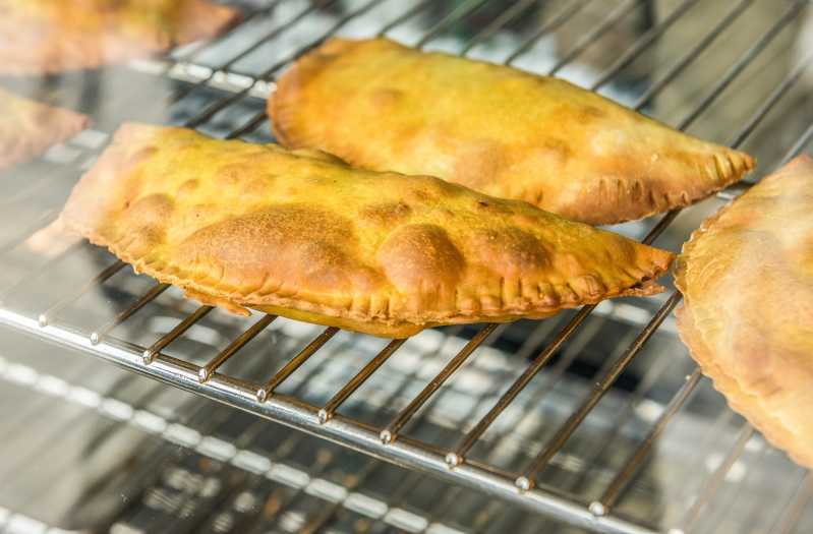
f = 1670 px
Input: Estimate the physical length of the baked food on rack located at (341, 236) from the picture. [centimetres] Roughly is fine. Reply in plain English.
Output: At full length, the baked food on rack located at (341, 236) measures close to 19 cm.
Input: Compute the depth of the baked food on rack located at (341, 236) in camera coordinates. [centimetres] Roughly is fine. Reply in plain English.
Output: The baked food on rack located at (341, 236) is at a depth of 53 cm.
